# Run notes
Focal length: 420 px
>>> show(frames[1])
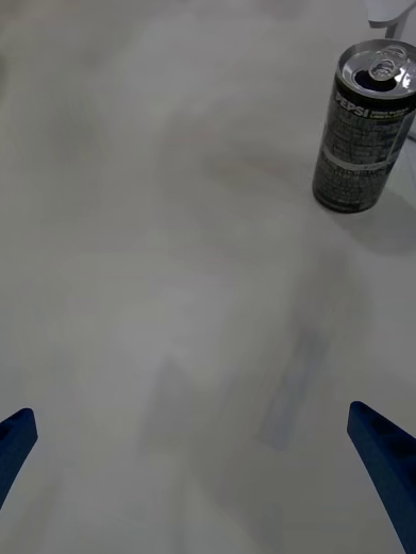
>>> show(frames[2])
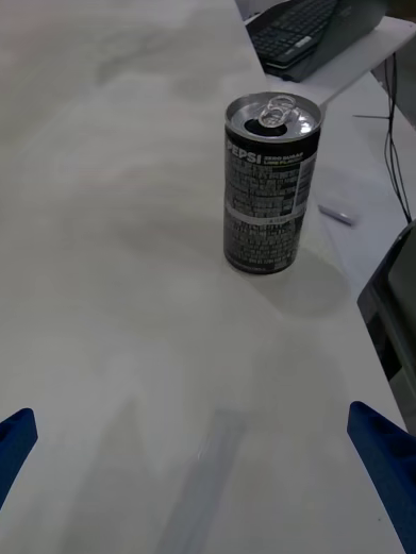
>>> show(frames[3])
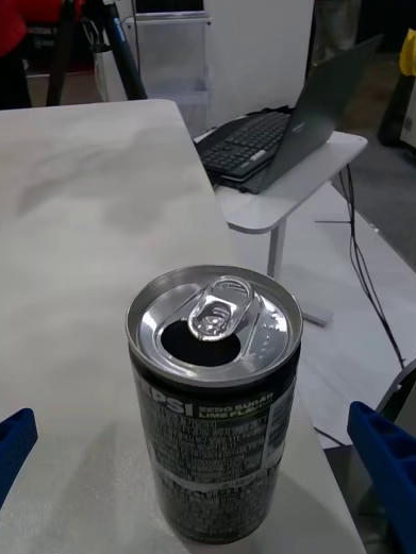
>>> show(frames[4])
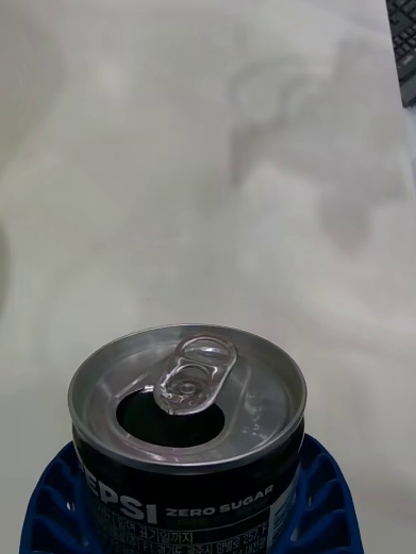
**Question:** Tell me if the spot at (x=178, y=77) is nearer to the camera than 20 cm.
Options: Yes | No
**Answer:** No

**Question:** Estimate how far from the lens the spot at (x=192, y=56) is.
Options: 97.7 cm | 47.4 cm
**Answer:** 47.4 cm

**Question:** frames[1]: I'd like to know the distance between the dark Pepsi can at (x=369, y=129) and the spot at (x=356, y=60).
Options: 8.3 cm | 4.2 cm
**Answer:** 4.2 cm

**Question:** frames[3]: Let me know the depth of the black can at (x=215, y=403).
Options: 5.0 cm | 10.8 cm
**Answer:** 10.8 cm

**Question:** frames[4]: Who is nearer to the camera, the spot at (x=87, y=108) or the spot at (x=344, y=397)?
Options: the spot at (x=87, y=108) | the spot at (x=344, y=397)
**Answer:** the spot at (x=344, y=397)

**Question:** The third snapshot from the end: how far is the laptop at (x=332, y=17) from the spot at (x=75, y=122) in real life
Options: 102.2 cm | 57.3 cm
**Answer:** 57.3 cm

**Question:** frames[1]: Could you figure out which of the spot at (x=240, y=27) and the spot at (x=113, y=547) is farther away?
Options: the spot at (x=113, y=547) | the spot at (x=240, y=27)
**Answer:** the spot at (x=240, y=27)

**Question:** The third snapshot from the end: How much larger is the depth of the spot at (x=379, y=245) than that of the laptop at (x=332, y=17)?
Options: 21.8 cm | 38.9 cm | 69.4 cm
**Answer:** 69.4 cm

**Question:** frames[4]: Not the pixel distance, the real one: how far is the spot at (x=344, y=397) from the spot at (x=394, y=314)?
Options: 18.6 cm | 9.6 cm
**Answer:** 9.6 cm

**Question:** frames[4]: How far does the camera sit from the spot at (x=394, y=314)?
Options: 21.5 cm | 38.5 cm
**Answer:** 38.5 cm

